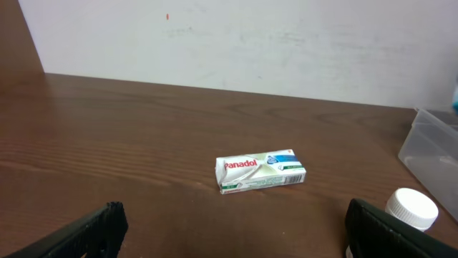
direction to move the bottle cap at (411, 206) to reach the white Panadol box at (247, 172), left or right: left
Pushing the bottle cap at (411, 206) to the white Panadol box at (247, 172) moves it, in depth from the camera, farther
